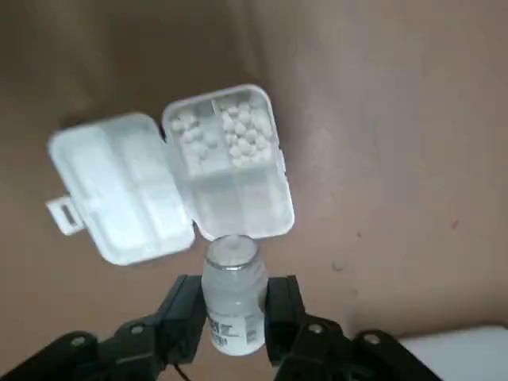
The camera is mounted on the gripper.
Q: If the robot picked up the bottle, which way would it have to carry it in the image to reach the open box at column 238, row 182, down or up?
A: up
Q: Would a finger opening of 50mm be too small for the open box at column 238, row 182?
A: Yes
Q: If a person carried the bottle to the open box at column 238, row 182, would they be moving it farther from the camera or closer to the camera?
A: farther
